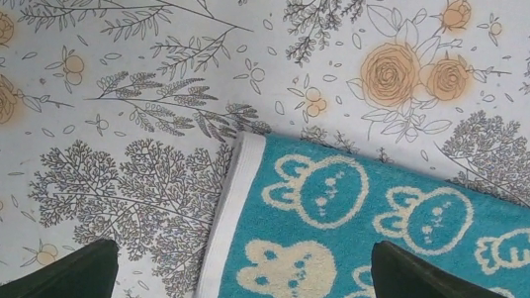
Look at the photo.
Camera view: the towel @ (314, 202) left or right of the gripper?

right

How far is it, along the gripper's heading, from the fingertips to the towel?

94 mm

